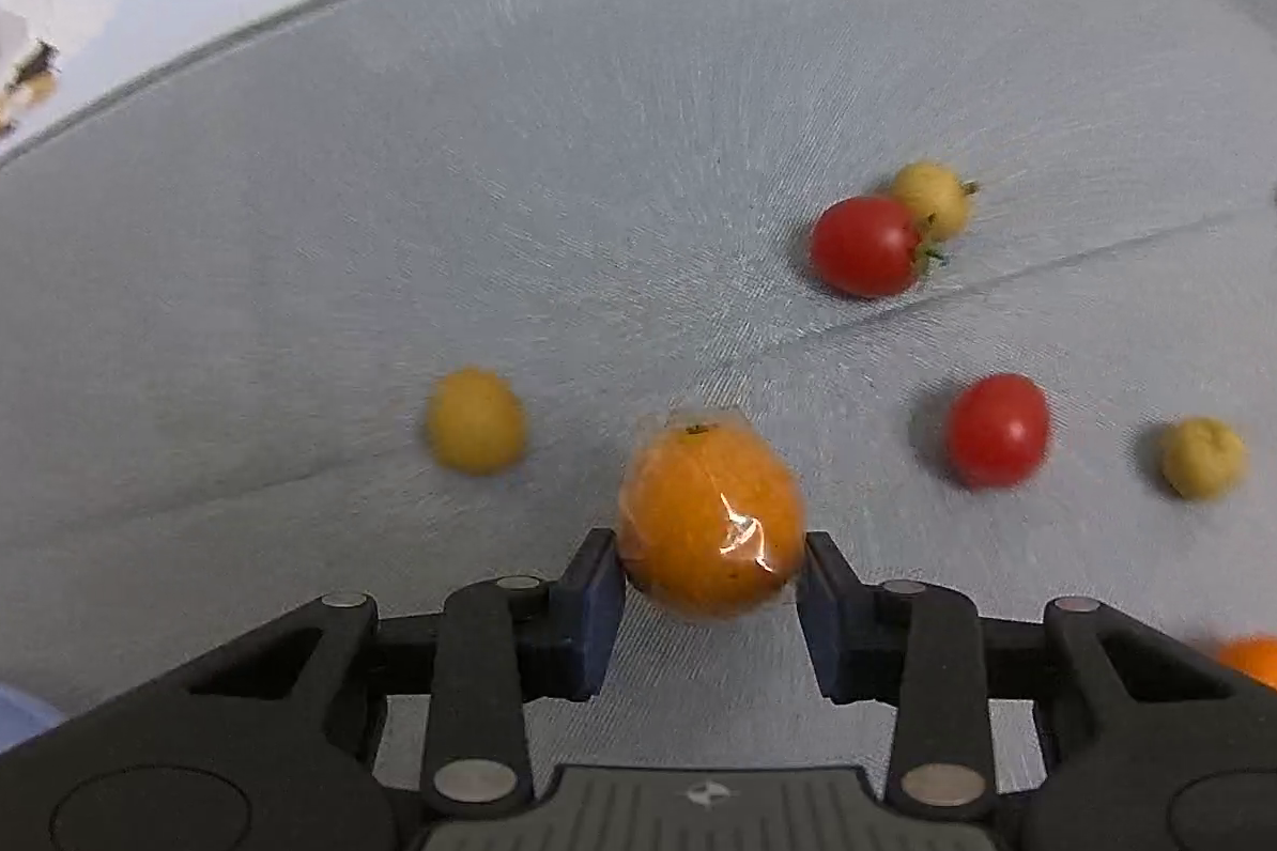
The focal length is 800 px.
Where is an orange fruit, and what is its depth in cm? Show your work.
Pixel: (710, 509)
Opposite edges: (619, 514), (803, 514)
Apparent size = 803 − 619 = 184 px
Actual size ≈ 3.2 cm
Depth = focal length × actual size / apparent size = 800 × 3.2 / 184 = 13.9 cm
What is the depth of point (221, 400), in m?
0.21
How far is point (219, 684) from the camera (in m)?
0.07
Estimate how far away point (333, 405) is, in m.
0.21
